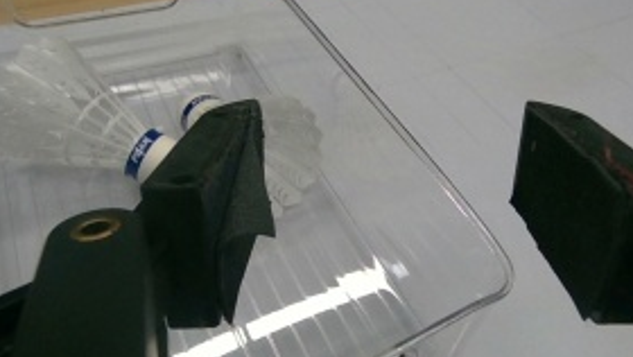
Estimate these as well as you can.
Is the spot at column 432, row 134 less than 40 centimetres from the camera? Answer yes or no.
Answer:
Yes.
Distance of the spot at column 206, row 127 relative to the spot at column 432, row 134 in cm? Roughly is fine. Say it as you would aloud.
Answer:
Twenty-two centimetres.
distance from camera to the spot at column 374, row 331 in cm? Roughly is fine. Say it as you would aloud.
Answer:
Twenty-one centimetres.
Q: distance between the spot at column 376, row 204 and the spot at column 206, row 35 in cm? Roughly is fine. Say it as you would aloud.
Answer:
Eighteen centimetres.
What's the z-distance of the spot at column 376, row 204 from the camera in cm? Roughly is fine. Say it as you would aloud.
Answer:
Twenty-six centimetres.
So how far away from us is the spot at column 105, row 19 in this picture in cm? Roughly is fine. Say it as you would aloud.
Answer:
Thirty-six centimetres.
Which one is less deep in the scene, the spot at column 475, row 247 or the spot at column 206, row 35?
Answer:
The spot at column 475, row 247.
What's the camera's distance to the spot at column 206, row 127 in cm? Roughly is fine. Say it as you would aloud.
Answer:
Ten centimetres.
